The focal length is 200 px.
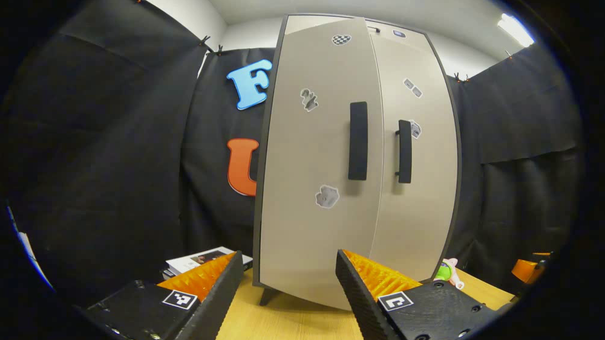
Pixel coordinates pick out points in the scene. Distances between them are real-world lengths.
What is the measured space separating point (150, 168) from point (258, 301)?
2.700 ft

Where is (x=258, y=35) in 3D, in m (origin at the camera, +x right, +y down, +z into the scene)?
(-0.346, -1.241, 1.177)

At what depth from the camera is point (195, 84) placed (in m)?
0.964

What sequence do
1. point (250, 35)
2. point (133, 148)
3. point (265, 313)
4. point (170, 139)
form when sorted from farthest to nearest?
point (250, 35)
point (170, 139)
point (133, 148)
point (265, 313)

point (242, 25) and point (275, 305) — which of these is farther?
point (242, 25)

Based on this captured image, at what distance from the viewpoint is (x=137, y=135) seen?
25.45 inches

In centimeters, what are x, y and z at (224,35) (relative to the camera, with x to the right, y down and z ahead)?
(-67.2, -134.0, 120.2)

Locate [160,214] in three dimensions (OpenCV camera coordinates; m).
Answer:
(-0.742, 0.270, 0.793)

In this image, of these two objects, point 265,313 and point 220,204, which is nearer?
point 265,313

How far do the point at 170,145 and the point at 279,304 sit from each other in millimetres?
980

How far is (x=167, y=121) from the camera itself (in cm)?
82.0

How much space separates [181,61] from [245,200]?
1002mm

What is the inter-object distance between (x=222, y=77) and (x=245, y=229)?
1.021 meters

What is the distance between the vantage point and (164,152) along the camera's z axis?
82.3 centimetres

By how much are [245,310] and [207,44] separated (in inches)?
65.63

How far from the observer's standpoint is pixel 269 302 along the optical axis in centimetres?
49.1

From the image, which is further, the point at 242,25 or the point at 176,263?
the point at 242,25

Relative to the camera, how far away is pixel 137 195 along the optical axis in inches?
25.98

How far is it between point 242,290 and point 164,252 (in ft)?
1.964

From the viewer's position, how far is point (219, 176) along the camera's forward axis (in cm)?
94.9

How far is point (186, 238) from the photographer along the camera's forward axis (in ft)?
3.141

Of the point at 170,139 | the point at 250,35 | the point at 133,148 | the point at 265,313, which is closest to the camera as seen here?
the point at 265,313

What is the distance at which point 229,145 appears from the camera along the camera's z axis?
95.4 cm
